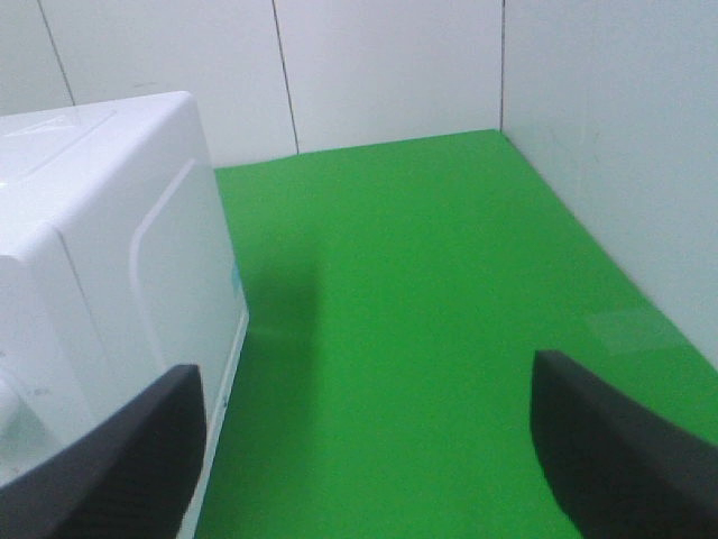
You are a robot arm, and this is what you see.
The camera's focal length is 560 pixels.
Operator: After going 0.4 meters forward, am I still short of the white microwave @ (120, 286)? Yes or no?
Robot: no
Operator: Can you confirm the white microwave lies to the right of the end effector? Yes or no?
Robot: no
